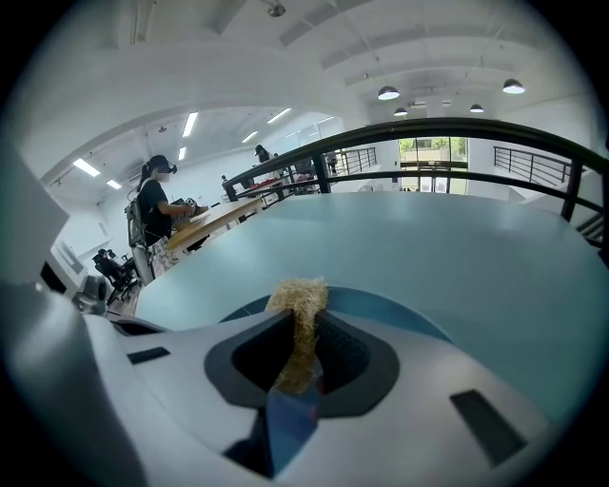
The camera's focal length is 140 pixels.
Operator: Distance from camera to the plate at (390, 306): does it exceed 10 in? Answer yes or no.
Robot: no
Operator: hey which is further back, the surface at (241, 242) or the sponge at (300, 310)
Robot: surface at (241, 242)
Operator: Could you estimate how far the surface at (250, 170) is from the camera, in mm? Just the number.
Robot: 1253
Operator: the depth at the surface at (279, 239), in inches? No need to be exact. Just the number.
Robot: 14
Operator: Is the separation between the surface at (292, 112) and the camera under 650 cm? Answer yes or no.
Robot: yes
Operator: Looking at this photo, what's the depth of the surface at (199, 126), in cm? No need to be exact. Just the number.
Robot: 304
